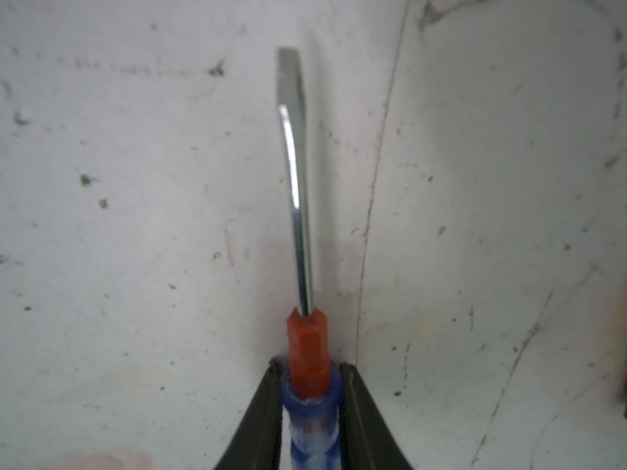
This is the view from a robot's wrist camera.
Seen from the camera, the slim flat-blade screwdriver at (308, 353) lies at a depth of 0.08 meters.
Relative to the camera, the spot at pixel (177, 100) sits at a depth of 0.06 meters.
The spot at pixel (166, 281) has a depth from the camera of 0.08 meters.
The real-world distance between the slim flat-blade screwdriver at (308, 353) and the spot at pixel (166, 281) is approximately 0.05 meters.
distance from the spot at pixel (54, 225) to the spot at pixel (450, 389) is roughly 0.15 meters
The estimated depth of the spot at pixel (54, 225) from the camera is 0.07 meters.
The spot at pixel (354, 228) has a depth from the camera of 0.08 meters.
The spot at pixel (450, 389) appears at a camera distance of 0.11 meters.
